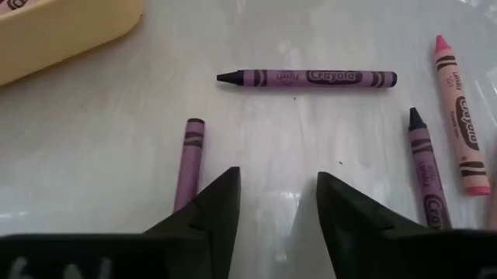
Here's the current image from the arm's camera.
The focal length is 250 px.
Lining my fingers up with the pink crayon located at (471, 169) takes a sideways move of 8.7 centimetres right.
In the tool frame, the purple crayon located at (247, 77)'s up/down displacement from the approach line is 4.1 centimetres up.
The axial distance from the jaws to the purple crayon located at (247, 77) is 2.8 centimetres.
Aligning the TCP with the purple crayon located at (247, 77) requires a shift to the left.
